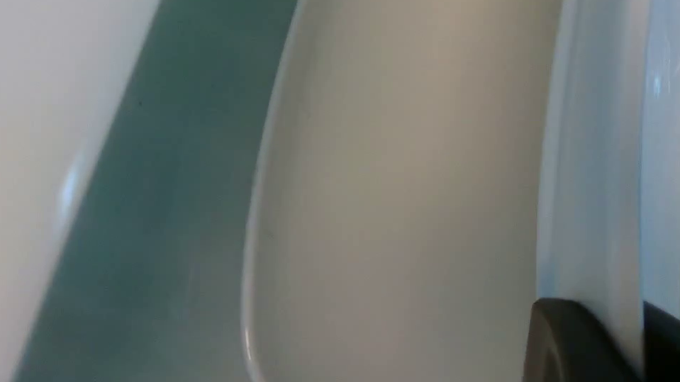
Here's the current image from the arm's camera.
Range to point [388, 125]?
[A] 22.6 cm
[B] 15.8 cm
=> [A] 22.6 cm
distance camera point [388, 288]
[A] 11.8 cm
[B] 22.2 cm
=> [B] 22.2 cm
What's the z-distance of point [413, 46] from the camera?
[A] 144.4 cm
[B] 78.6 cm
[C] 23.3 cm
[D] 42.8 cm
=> [C] 23.3 cm
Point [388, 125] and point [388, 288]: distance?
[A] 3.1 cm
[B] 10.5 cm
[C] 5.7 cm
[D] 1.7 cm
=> [C] 5.7 cm
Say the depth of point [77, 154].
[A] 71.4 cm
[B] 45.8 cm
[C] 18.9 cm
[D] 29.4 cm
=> [C] 18.9 cm
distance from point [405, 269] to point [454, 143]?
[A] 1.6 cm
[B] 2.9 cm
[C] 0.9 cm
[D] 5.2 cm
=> [D] 5.2 cm
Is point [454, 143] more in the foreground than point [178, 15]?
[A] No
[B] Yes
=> [A] No
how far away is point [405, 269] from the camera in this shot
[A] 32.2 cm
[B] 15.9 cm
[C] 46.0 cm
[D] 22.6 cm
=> [D] 22.6 cm
